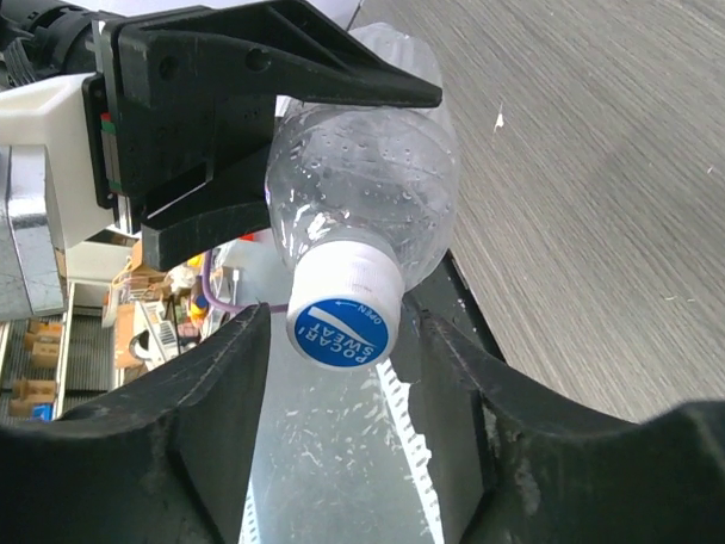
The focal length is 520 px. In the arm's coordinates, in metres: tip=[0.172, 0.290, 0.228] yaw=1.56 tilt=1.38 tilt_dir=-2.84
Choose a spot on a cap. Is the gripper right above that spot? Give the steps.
Cap: at (344, 311)
Going straight down, the gripper lands at: (703, 368)
Error right in the image ≈ 0.022 m (as if seen from straight overhead; perspective puts the point's pixel left of the landing spot)
Error up in the image ≈ -0.004 m
Image right, in the arm's axes = (cos(yaw), sin(yaw)) = (cos(1.56), sin(1.56)) = (0.011, 1.000)
Image up, in the arm's axes = (-sin(yaw), cos(yaw)) = (-1.000, 0.011)
Move = error right × image right + error up × image up = 0.022 × (0.011, 1.000) + (-0.004) × (-1.000, 0.011) = (0.004, 0.022) m
Target = tip + move = (0.172, 0.290) + (0.004, 0.022) = (0.176, 0.312) m
Length of the move = √(0.004² + 0.022²) = 0.022 m
Lined up (within 0.02 m)? 0.022 ≥ 0.02, so no
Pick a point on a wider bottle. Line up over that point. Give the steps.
Wider bottle: at (361, 179)
Going straight down, the gripper lands at: (703, 368)
Error right in the image ≈ 0.010 m (as if seen from straight overhead; perspective puts the point's pixel left of the landing spot)
Error up in the image ≈ 0.041 m
Image right, in the arm's axes = (cos(yaw), sin(yaw)) = (cos(1.56), sin(1.56)) = (0.011, 1.000)
Image up, in the arm's axes = (-sin(yaw), cos(yaw)) = (-1.000, 0.011)
Move = error right × image right + error up × image up = 0.010 × (0.011, 1.000) + 0.041 × (-1.000, 0.011) = (-0.041, 0.010) m
Target = tip + move = (0.172, 0.290) + (-0.041, 0.010) = (0.131, 0.300) m
Length of the move = √((-0.041)² + 0.010²) = 0.042 m
Lined up before moving (within 0.02 m)? 0.042 ≥ 0.02, so no
